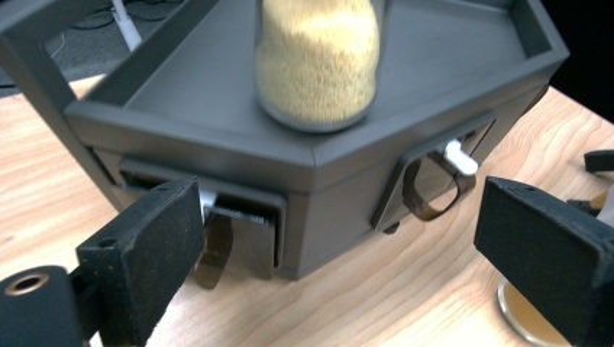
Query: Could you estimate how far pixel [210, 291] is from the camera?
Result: Around 0.201 metres.
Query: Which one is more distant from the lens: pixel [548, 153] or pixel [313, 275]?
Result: Pixel [548, 153].
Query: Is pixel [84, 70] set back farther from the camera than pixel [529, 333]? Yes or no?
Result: Yes.
